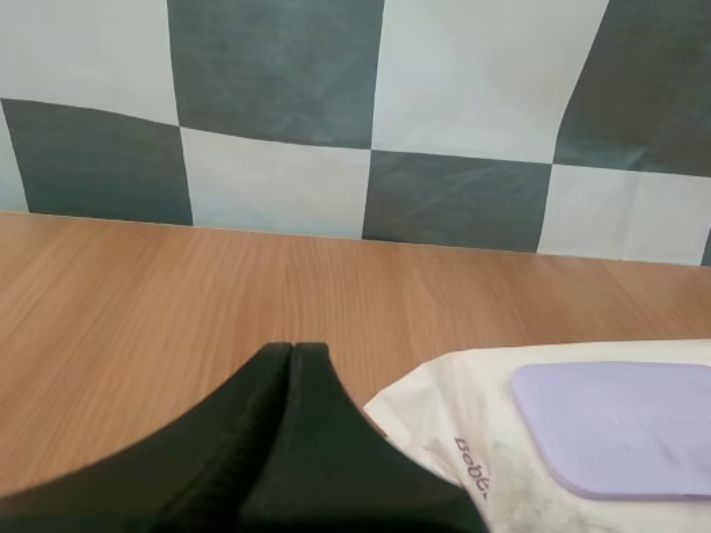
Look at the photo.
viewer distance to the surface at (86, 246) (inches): 17.3
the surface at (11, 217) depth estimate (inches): 18.4
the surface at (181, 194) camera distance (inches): 17.7
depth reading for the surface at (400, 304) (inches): 15.6
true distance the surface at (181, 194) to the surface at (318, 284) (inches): 5.7
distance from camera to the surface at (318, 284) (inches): 16.3
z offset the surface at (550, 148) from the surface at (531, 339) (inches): 2.3
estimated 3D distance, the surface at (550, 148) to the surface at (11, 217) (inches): 18.5
